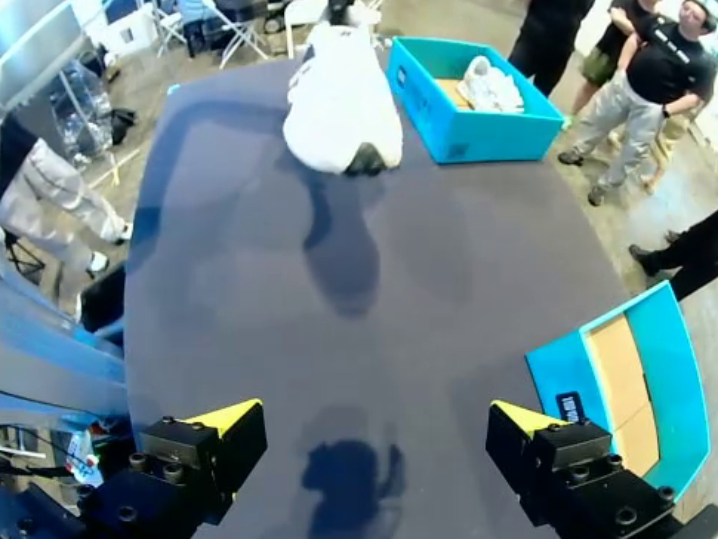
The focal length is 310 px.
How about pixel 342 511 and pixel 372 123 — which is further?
pixel 342 511

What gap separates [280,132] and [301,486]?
0.672 meters

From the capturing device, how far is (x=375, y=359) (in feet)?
1.407

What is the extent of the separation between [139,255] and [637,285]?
7.958 ft

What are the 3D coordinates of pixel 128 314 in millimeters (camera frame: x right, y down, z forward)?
(-410, 70, 436)

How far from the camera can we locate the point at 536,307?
18.70 inches

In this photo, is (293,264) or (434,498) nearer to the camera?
(434,498)

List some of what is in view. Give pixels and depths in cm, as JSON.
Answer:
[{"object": "held shoe", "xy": [339, 114], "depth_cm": 22.7}]

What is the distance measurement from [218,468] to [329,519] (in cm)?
37.7

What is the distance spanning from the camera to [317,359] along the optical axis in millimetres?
425

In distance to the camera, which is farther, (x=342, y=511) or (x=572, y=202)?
(x=572, y=202)

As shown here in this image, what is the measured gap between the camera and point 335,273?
0.486 m

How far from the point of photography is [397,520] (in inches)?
12.67

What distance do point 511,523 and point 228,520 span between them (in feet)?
1.384

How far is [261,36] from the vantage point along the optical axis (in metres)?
2.469

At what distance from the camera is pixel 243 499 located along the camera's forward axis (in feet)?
1.065

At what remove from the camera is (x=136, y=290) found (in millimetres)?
456

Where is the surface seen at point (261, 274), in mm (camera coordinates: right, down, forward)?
(-156, 7, 480)
